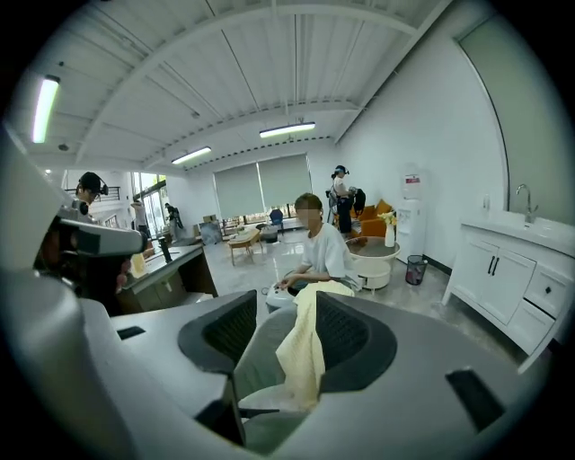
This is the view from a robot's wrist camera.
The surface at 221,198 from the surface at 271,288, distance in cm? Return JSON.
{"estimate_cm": 433}
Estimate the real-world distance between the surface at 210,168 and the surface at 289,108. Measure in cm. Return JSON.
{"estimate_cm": 350}
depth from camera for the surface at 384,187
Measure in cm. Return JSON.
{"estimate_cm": 215}
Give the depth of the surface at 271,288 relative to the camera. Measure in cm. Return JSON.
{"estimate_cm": 125}
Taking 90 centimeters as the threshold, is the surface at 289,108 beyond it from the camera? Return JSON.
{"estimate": true}
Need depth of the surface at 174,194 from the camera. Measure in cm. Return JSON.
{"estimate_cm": 455}
